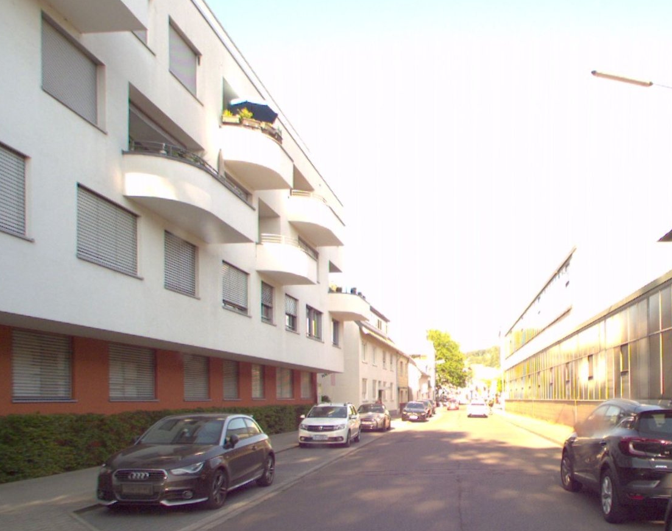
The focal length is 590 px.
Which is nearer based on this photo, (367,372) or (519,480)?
(519,480)

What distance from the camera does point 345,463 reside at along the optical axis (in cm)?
1459

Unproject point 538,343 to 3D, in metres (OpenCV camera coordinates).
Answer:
(13.74, 5.01, 38.27)

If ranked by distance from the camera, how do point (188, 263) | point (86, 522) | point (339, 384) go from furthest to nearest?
point (339, 384), point (188, 263), point (86, 522)

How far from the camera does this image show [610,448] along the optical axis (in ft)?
21.4

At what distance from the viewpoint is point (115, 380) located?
17177 millimetres

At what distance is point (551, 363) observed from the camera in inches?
1317

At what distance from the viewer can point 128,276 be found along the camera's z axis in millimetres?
15403

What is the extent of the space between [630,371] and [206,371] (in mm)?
14870

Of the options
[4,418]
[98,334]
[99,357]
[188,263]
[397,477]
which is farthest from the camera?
[188,263]

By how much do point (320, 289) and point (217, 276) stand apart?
473 inches

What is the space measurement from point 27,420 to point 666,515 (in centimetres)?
1222

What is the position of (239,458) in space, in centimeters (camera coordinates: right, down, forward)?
(-158, 315, 977)

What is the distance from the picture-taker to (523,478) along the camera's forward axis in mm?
10471

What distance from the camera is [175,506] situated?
836 centimetres

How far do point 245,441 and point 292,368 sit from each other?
63.8 ft

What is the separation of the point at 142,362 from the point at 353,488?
10.3m

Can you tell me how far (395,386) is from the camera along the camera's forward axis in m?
55.3

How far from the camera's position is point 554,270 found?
107 ft

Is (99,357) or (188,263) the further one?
(188,263)

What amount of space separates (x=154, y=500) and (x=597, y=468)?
618 centimetres

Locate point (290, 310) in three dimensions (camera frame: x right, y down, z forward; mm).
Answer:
(-1854, 2065, 27204)
